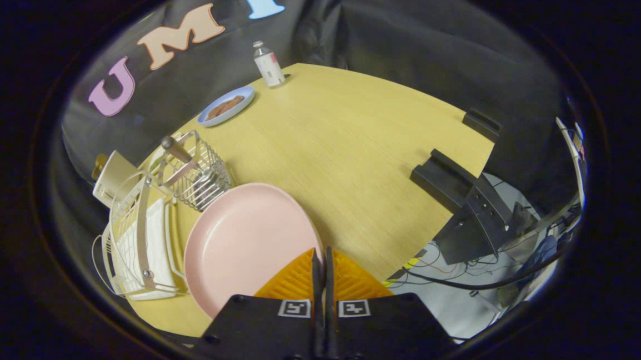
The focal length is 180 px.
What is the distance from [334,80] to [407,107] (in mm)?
274

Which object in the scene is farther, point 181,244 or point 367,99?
point 367,99

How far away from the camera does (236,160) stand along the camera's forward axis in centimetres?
35.3

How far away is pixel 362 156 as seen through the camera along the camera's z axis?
0.954 feet

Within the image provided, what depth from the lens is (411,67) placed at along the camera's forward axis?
61.1cm

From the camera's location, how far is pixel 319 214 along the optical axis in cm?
24.0

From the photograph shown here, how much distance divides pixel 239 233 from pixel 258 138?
0.25m

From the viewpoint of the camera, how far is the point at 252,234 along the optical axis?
0.680 ft

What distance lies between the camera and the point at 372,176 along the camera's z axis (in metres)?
0.26

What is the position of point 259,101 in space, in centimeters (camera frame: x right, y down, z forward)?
(-19.1, -27.9, 49.5)

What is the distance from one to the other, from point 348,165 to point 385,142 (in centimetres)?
8.9

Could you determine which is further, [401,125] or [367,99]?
[367,99]

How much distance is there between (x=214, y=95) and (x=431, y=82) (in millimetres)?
1018

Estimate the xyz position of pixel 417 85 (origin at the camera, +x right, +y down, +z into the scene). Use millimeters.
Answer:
(461, -518, 662)

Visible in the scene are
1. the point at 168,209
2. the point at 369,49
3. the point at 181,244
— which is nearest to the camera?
the point at 181,244

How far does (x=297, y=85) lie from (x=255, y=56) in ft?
0.62

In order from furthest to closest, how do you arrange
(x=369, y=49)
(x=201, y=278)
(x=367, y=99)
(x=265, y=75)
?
(x=369, y=49) > (x=265, y=75) > (x=367, y=99) > (x=201, y=278)

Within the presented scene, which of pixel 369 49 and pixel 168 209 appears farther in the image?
pixel 369 49

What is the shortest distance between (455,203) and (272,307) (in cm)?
22.4

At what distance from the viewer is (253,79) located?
2.378 ft

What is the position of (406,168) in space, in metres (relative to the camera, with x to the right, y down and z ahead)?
(0.132, -0.021, 0.256)

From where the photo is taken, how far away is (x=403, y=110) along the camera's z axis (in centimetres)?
35.1

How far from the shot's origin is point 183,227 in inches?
10.81
